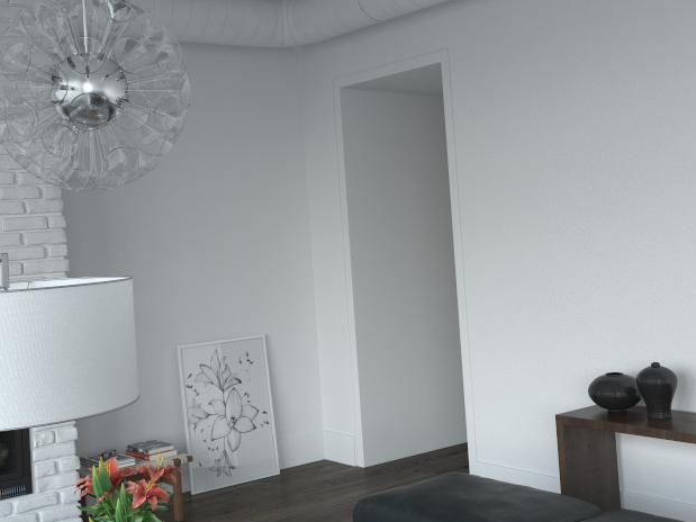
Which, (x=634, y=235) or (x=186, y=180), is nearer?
(x=634, y=235)

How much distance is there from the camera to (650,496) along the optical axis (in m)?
4.79

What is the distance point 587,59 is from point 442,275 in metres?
2.39

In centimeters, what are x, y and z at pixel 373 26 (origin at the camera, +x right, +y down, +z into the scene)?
(16, -144, 608)

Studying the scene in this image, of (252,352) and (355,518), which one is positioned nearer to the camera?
(355,518)

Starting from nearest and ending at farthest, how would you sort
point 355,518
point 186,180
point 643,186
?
1. point 355,518
2. point 643,186
3. point 186,180

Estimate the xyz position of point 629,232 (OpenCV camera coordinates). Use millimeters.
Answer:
(1324, -138, 4767)

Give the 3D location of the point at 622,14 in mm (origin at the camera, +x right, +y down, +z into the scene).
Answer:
(1292, -1163, 4692)

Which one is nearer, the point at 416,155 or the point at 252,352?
the point at 252,352

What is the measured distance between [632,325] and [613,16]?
1467 millimetres

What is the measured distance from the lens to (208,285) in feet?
20.5

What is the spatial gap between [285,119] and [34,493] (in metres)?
2.91

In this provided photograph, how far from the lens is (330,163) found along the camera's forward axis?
652 cm

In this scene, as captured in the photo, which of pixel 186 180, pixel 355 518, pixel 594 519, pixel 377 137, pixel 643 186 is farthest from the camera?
pixel 377 137

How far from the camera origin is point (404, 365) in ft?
22.0

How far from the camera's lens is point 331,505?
18.5ft

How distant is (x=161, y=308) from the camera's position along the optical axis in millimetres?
6029

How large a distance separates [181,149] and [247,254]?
814 mm

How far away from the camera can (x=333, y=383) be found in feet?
21.9

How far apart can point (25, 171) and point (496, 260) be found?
251 centimetres

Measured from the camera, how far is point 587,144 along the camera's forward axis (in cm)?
491

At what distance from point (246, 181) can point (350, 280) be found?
0.93 metres

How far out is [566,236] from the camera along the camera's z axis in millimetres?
5062
